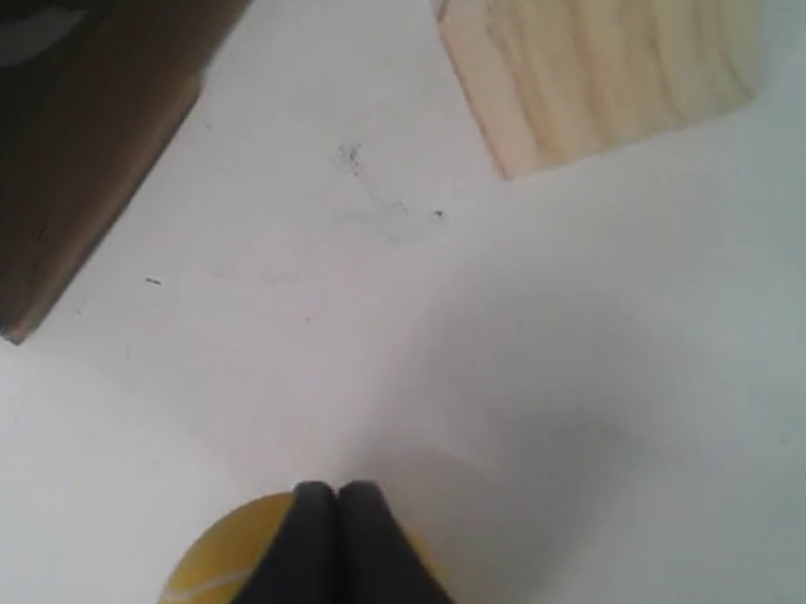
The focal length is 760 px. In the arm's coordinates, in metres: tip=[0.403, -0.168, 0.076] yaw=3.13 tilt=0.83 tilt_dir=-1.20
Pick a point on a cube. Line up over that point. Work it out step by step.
Cube: pixel (606, 70)
Spot straight below the gripper: (432, 574)
Error right in the picture ≈ 0.052 m
Error up in the picture ≈ 0.100 m
Picture right, in the arm's axes = (cos(yaw), sin(yaw)) = (cos(3.13), sin(3.13)) = (-1.000, 0.012)
Picture up, in the arm's axes = (-sin(yaw), cos(yaw)) = (-0.012, -1.000)
Move = error right * picture right + error up * picture up = 0.052 * (-1.000, 0.012) + 0.100 * (-0.012, -1.000) = (-0.053, -0.099) m
Target = tip + move = (0.403, -0.168) + (-0.053, -0.099) = (0.350, -0.267) m
Length of the move = sqrt((-0.053)^2 + (-0.099)^2) = 0.112 m
Lined up already (within 0.02 m)? 0.112 >= 0.02, so no
